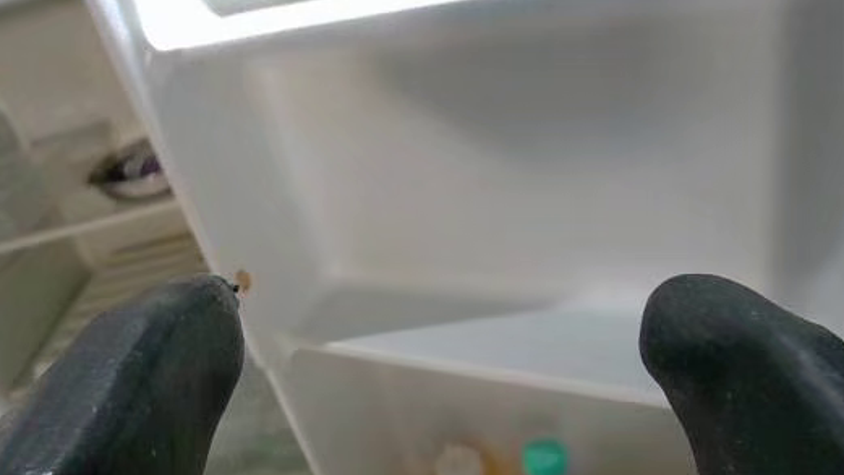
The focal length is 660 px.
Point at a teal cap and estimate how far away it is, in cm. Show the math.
Position in the image: (543, 457)
Edge pixels: (522, 462), (567, 462)
Span in the image = 567 - 522 = 45 px
True span ≈ 3.2 cm
Depth = focal length × true span / span in the image = 660 × 3.2 / 45 = 46.9 cm
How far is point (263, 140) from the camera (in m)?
0.41
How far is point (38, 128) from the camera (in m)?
0.85
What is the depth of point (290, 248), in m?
0.44
